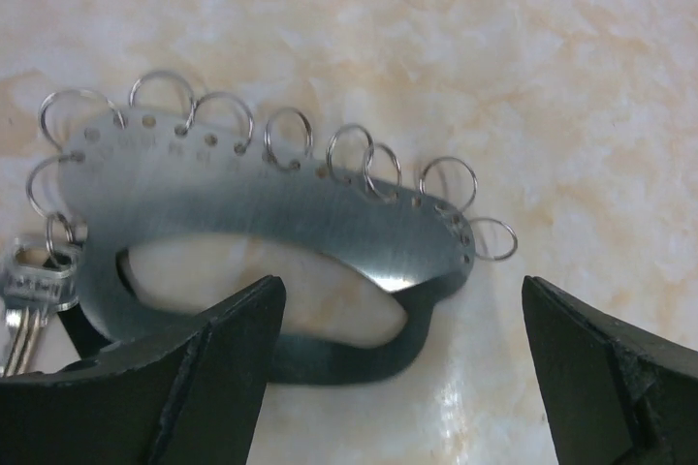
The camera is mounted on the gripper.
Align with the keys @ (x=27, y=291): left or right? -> left
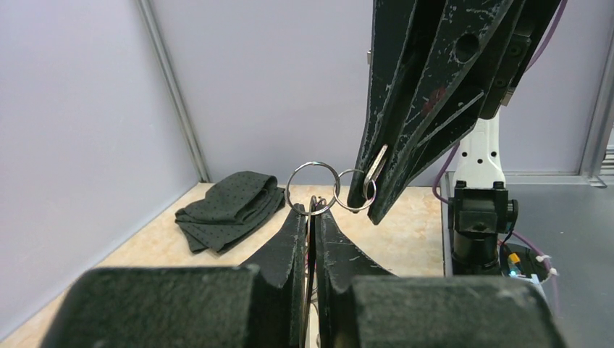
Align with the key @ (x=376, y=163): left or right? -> right
